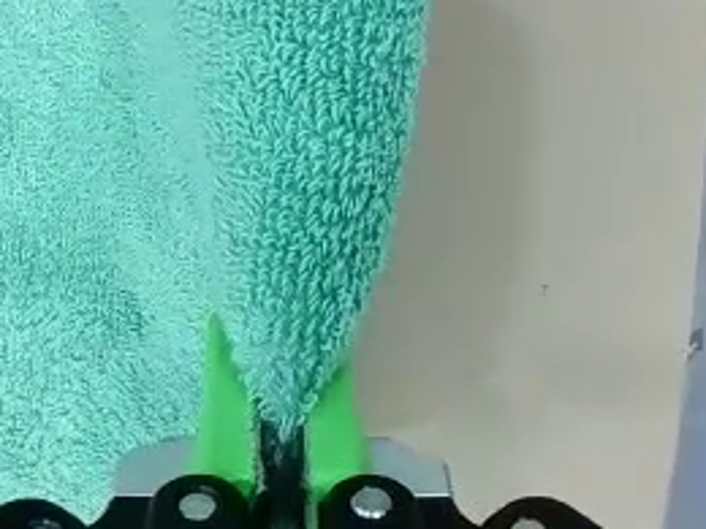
Taking 7.1 centimeters as the threshold, is the spot at (262, 82) beyond it from the camera?
Answer:
Yes.
Could you tell me how far apart the folded towel at pixel (85, 142) and the spot at (262, 82) really are? Roughly is fine.
Answer:
6 centimeters.
Looking from the camera, how much further away is the spot at (506, 402) than the spot at (509, 109)? Roughly is fine.
Answer:
4 centimeters.
Which one is more distant from the lens: the spot at (650, 283) or the folded towel at pixel (85, 142)?
Answer:
The spot at (650, 283).
Camera distance of the spot at (701, 4)? Roughly is fine.
Answer:
21 centimeters.
Give me the range from the camera to the spot at (270, 367). Roughly is fine.
Answer:
13 centimeters.
How far off is the spot at (205, 516) from whoever took this picture? Roughly is fine.
Answer:
10 centimeters.
Distance between the spot at (270, 367) and the spot at (701, 4) please
Roughly is fine.
Answer:
14 centimeters.
